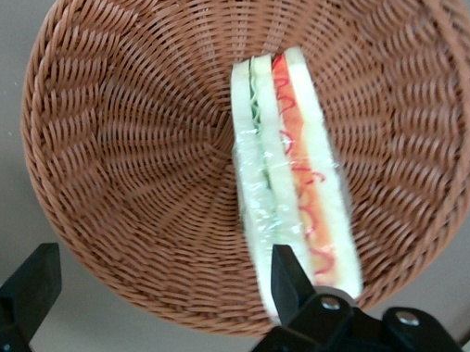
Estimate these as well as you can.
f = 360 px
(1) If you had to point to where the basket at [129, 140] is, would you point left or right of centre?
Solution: Left
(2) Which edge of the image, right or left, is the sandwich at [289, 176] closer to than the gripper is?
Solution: Right
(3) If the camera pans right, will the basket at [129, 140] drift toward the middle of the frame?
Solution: No
